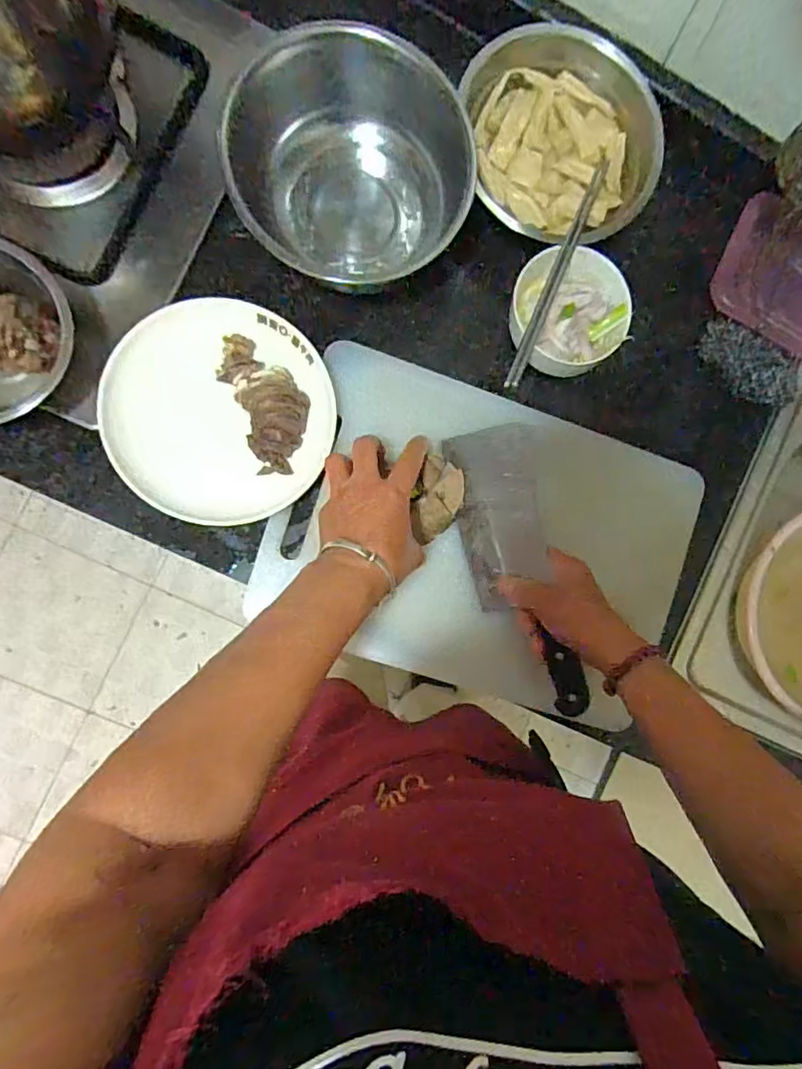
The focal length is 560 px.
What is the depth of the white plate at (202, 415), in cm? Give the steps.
Edge pixels: (96, 412), (337, 412)
Physical span ≈ 21.7 cm
Span in the image = 337 - 96 = 241 px
Depth = focal length * physical span / span in the image = 560 * 21.7 / 241 = 50.4 cm
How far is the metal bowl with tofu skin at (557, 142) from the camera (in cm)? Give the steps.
Edge pixels: (554, 21), (554, 244)
Physical span ≈ 20.6 cm
Span in the image = 244 - 21 = 223 px
Depth = focal length * physical span / span in the image = 560 * 20.6 / 223 = 51.7 cm
